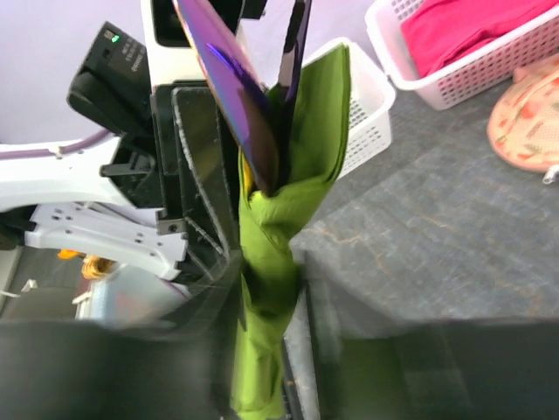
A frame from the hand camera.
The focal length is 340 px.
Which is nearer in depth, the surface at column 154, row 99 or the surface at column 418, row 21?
surface at column 154, row 99
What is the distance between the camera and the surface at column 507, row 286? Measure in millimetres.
381
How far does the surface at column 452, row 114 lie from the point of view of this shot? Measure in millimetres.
529
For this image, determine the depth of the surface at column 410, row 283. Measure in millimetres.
446
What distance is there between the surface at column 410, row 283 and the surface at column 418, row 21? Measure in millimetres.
463
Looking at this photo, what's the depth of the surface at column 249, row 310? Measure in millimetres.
136
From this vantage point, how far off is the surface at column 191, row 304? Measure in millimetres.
88
